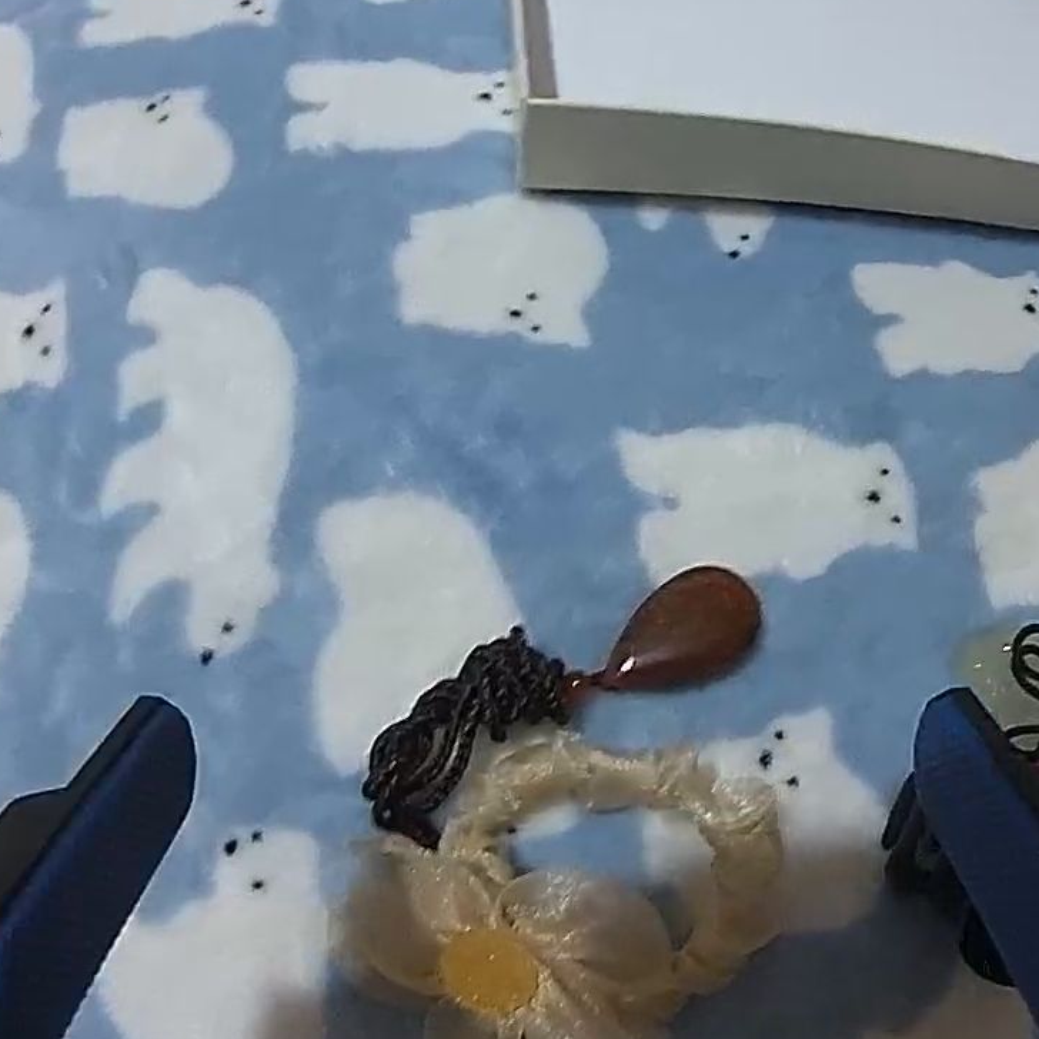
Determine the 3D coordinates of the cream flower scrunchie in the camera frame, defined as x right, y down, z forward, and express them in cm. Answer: (0.2, 9.1, 13.8)
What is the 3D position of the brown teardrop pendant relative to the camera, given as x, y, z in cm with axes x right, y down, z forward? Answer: (3.2, 3.5, 18.7)
